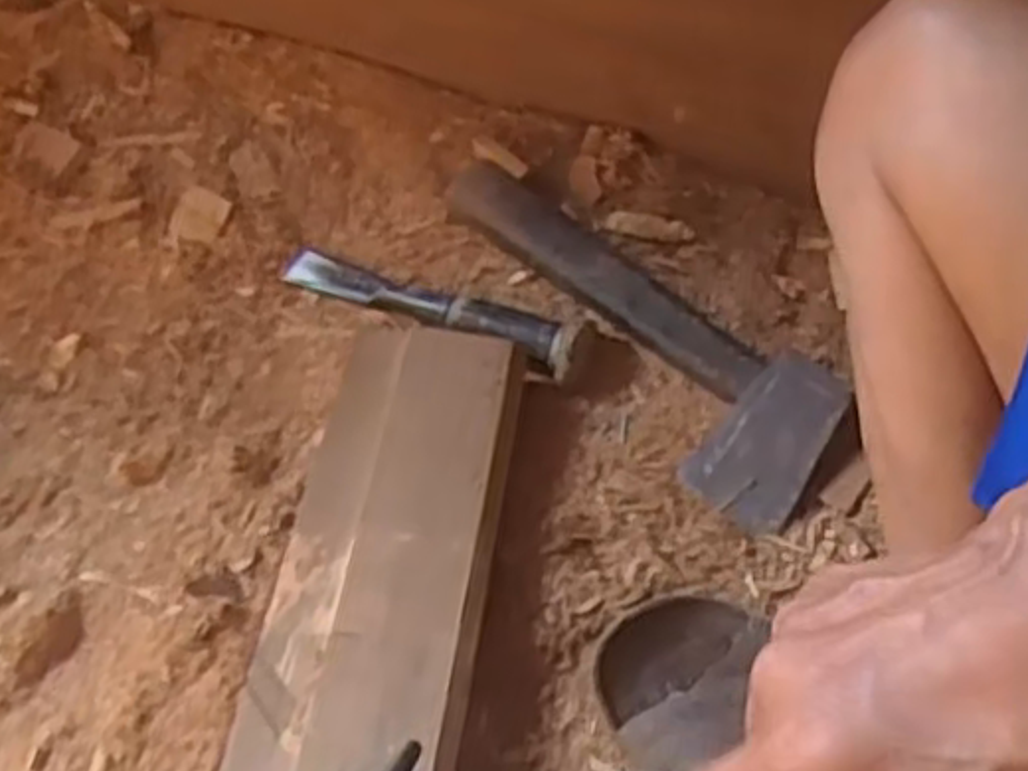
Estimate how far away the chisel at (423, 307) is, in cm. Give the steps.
Edge pixels: (283, 274), (578, 357)
True span ≈ 21.5 cm
Apparent span = √((578 - 283)² + (357 - 274)²) = 306 px
Focal length ≈ 1220 px
Depth = focal length · true span / apparent span = 1220 · 21.5 / 306 = 85.7 cm
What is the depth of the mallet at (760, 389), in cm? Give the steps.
Edge pixels: (447, 205), (837, 445)
True span ≈ 31.2 cm
Apparent span = √((837 - 447)² + (445 - 205)²) = 458 px
Depth = focal length · true span / apparent span = 1220 · 31.2 / 458 = 83.1 cm
